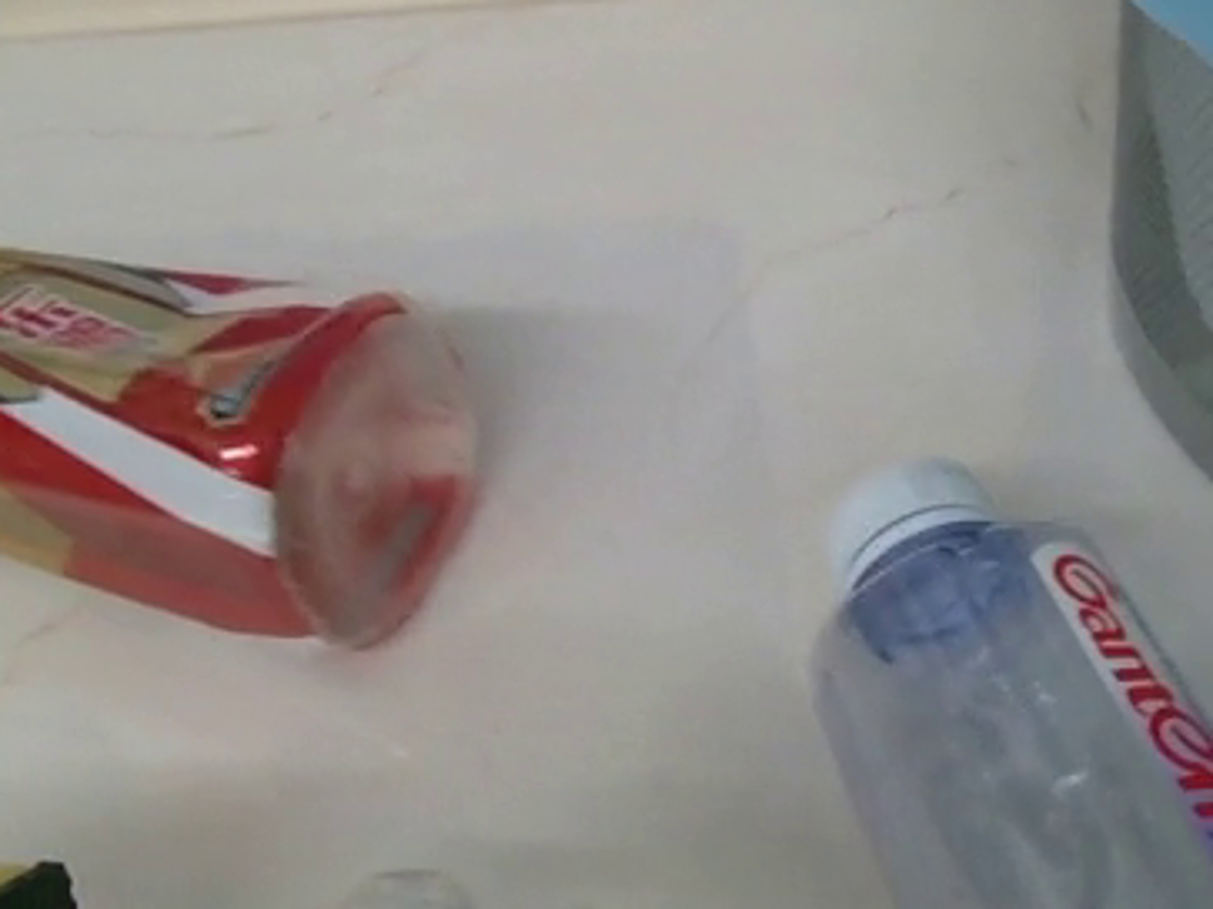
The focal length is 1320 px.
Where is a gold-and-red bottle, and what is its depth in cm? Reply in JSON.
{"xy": [242, 452], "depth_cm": 22.9}
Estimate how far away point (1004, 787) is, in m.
0.189
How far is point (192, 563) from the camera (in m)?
0.244
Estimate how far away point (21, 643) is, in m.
0.288
